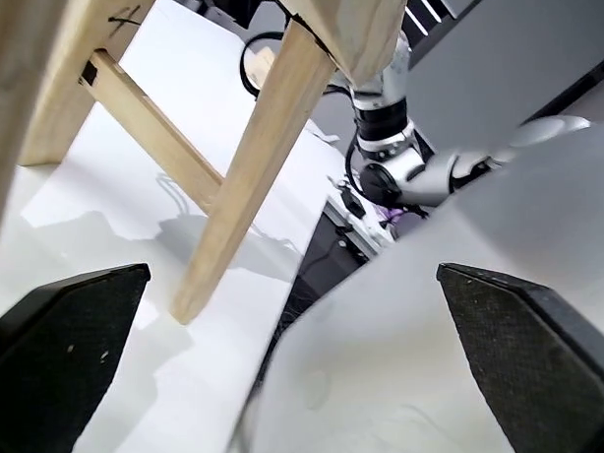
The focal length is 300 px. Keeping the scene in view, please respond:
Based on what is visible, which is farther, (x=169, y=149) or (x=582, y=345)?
(x=169, y=149)

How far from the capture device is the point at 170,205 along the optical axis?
1.025 ft

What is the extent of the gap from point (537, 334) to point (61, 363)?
0.100m

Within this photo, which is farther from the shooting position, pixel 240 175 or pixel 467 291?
pixel 240 175

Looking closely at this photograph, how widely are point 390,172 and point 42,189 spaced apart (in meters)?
0.358

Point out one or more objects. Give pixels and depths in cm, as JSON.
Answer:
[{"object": "crossbar", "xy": [154, 135], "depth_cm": 21.2}]

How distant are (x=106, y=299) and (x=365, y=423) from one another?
5.12 inches

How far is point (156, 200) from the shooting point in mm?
301

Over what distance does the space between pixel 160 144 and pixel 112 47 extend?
78mm

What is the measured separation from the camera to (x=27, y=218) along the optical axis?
20.3cm

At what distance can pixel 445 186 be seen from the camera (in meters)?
0.366

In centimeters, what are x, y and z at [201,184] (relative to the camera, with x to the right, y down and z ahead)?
(-7.1, -2.9, 21.1)

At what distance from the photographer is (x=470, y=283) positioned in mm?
82

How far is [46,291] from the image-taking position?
0.064 m

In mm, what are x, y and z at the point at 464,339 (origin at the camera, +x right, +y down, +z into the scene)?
(46, 32, 83)

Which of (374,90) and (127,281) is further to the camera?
(374,90)

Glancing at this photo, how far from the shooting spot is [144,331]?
210 millimetres

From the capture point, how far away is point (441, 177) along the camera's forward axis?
1.214 feet
